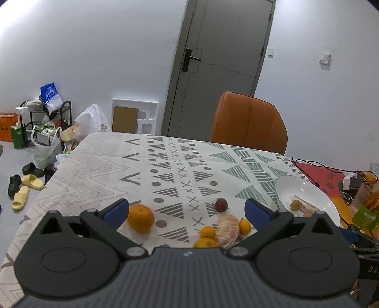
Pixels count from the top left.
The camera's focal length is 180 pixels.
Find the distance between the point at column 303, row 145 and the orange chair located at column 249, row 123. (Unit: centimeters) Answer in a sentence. The segment joining the point at column 303, row 145 and the orange chair located at column 249, row 123 has a length of 55.0 cm.
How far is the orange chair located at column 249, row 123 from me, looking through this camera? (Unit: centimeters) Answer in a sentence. The camera sees the orange chair located at column 249, row 123 at a depth of 86.4 cm.
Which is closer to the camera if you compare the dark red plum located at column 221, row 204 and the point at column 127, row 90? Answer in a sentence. The dark red plum located at column 221, row 204 and the point at column 127, row 90 differ in depth, and the closer of them is the dark red plum located at column 221, row 204.
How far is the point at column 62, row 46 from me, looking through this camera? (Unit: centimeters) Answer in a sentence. The point at column 62, row 46 lies at roughly 114.2 cm from the camera.
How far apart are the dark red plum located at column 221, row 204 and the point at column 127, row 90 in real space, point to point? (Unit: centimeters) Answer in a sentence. The 3D distance between the dark red plum located at column 221, row 204 and the point at column 127, row 90 comes to 155.9 cm.
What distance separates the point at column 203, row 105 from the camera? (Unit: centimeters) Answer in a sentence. In this image, the depth of the point at column 203, row 105 is roughly 172.1 cm.
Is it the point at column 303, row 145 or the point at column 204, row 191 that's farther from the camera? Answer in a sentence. Seen from the camera, of the point at column 303, row 145 and the point at column 204, row 191 the further one is the point at column 303, row 145.
